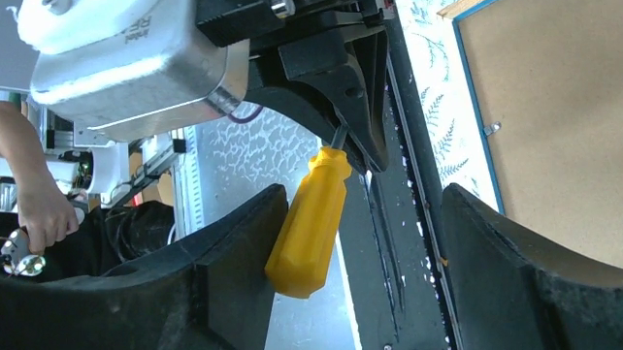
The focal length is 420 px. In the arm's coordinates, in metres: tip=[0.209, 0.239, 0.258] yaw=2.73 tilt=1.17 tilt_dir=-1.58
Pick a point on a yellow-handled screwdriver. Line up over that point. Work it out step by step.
Yellow-handled screwdriver: pixel (308, 219)
Spot straight below the gripper: (364, 192)
Error right in the image ≈ 0.005 m (measured in the arm's xy plane; from this camera angle, the point appears left of the landing spot)
Error up in the image ≈ -0.008 m
Image right, in the arm's axes = (cos(yaw), sin(yaw)) = (cos(2.73), sin(2.73)) = (-0.916, 0.400)
Image up, in the arm's axes = (-sin(yaw), cos(yaw)) = (-0.400, -0.916)
Move = error right × image right + error up × image up = 0.005 × (-0.916, 0.400) + (-0.008) × (-0.400, -0.916) = (-0.001, 0.009) m
Target = tip + move = (0.209, 0.239) + (-0.001, 0.009) = (0.208, 0.248) m
Distance to move = √((-0.001)² + 0.009²) = 0.009 m
Lined up before the move (within 0.02 m)? 0.009 < 0.02, so yes
